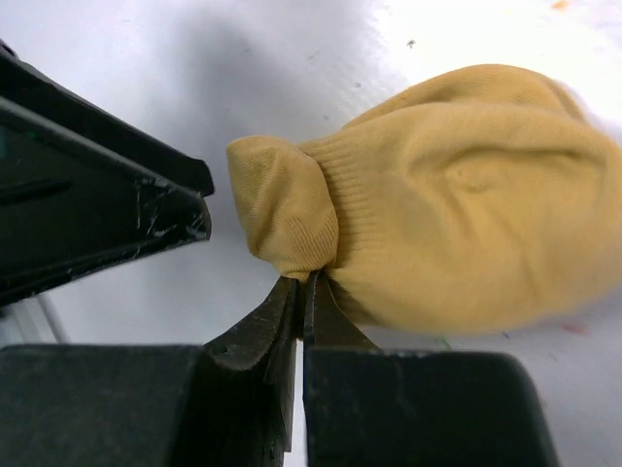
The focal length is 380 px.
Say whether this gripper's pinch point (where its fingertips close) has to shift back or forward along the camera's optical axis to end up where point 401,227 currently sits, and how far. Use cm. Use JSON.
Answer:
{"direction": "back", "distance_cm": 2.6}

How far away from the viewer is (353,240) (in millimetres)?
133

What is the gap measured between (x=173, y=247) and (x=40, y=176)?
35mm

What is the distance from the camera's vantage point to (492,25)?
0.385 ft

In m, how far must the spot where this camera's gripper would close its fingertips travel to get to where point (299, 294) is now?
0.032

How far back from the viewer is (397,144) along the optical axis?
0.117 metres

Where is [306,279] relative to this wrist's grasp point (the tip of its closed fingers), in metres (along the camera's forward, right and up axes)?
(-0.018, 0.001, 0.002)

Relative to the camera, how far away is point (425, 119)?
0.111 meters

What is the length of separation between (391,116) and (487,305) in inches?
2.48

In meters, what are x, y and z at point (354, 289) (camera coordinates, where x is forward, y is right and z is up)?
(0.130, 0.012, -0.020)

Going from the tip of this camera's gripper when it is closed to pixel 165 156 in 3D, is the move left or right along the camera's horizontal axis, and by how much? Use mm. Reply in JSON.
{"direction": "left", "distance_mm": 52}

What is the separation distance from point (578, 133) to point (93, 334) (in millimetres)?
277

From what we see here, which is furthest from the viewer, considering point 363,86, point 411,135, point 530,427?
point 363,86

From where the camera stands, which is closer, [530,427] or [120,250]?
[530,427]

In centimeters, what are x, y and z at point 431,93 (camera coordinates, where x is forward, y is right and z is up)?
(11.9, 3.5, 4.3)

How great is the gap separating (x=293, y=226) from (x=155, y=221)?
4.3 centimetres

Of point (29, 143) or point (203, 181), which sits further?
point (203, 181)

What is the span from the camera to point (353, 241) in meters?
0.133

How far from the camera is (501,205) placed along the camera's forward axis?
10.9cm

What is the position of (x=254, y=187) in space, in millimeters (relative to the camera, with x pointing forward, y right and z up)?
(128, -22, 15)

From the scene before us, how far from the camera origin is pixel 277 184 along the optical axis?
0.125 m

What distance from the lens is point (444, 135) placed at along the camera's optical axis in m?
0.107

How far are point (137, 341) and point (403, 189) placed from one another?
0.186m

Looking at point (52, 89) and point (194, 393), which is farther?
point (52, 89)

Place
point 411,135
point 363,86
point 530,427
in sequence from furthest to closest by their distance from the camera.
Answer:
point 363,86 → point 411,135 → point 530,427

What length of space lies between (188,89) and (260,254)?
105 millimetres

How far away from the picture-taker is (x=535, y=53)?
4.41 inches
